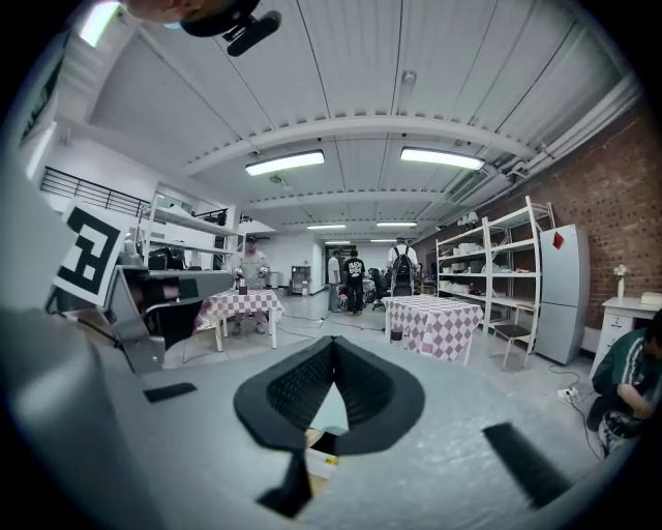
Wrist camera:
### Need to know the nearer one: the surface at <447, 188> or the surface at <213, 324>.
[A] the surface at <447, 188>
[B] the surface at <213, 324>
[B] the surface at <213, 324>

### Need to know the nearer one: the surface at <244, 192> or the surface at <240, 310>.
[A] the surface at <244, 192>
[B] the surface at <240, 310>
[B] the surface at <240, 310>

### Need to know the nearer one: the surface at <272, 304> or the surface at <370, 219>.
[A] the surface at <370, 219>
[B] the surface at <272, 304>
[B] the surface at <272, 304>

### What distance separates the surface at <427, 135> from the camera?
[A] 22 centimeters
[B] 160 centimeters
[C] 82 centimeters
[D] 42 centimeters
[B] 160 centimeters

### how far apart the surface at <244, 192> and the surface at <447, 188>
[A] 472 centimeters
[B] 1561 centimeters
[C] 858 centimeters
[A] 472 centimeters

